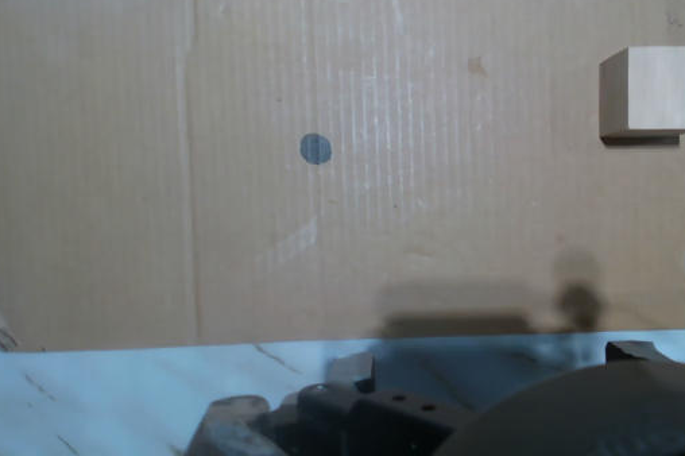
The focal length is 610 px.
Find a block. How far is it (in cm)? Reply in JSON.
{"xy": [654, 77], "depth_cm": 36.7}
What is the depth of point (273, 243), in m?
0.42
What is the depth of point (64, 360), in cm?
42.3
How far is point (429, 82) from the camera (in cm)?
41.8
